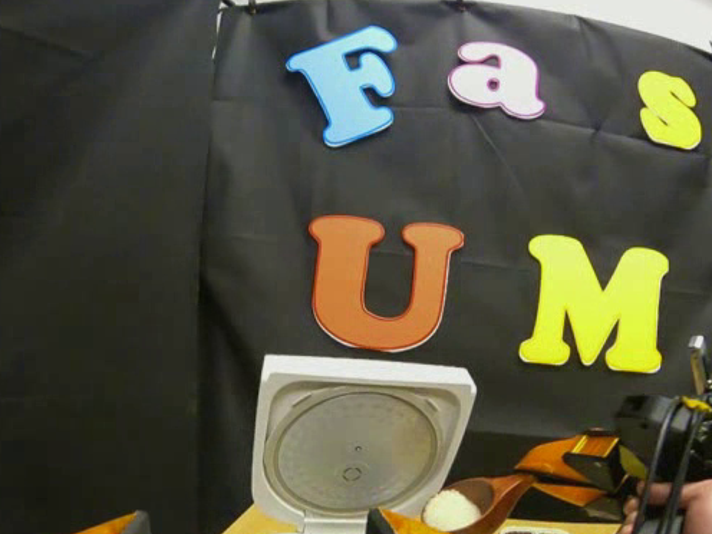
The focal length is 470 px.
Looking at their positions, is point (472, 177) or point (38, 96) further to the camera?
point (472, 177)

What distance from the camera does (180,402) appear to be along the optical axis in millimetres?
918

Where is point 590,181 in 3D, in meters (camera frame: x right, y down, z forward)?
(0.543, -0.232, 0.938)

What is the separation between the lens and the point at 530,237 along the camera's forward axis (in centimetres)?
95.4

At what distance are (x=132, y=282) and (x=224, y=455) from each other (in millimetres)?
525

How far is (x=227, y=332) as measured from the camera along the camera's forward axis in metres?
1.018

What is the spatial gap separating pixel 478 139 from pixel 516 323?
1.539ft

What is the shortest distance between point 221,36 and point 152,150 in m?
0.509

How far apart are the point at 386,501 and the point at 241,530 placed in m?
0.346

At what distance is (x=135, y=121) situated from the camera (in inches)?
33.18

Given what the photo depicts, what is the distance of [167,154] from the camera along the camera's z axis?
0.919m

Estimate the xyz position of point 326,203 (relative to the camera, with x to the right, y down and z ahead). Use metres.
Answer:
(-0.064, -0.167, 1.045)

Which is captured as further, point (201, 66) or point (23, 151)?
point (201, 66)

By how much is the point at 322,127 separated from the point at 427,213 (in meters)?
0.347

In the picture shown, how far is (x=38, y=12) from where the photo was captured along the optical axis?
0.591 metres

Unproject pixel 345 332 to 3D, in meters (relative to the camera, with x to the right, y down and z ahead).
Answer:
(-0.022, 0.161, 0.990)

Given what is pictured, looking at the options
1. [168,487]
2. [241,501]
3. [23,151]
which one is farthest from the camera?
[241,501]

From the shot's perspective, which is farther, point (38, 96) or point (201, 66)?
point (201, 66)

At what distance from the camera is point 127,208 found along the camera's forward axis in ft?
2.715

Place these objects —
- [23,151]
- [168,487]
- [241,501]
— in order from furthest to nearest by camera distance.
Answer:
[241,501] > [168,487] > [23,151]

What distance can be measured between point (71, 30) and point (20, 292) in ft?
1.988

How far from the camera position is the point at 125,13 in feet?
2.590

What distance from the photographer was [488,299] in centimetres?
95.6
